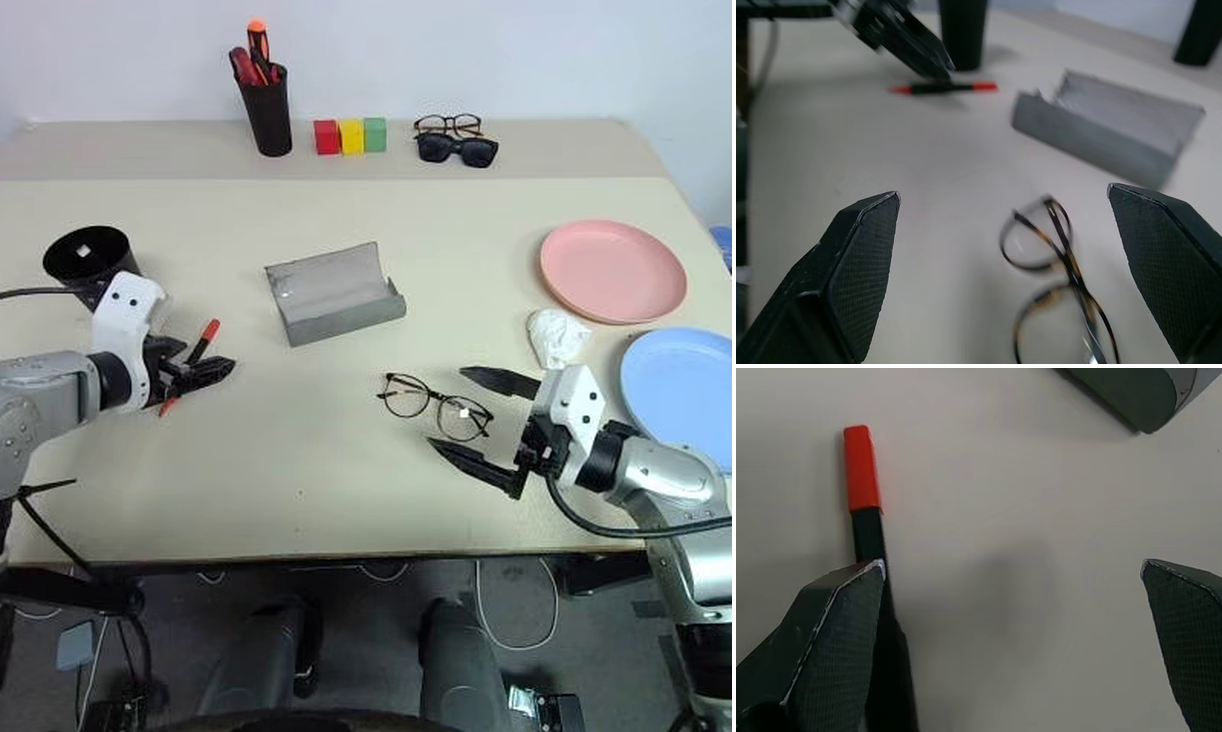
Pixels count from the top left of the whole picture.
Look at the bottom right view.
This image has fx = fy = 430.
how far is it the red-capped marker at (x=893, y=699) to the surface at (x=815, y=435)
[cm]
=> approx 9.6 cm
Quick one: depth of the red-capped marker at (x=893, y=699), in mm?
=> 117 mm.
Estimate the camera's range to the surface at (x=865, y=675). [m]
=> Looks like 0.090 m.
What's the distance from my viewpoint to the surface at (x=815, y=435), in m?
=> I'd say 0.151 m.
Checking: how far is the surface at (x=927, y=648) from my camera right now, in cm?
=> I'd say 12.8 cm.
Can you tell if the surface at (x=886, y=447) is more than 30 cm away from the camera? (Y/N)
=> N
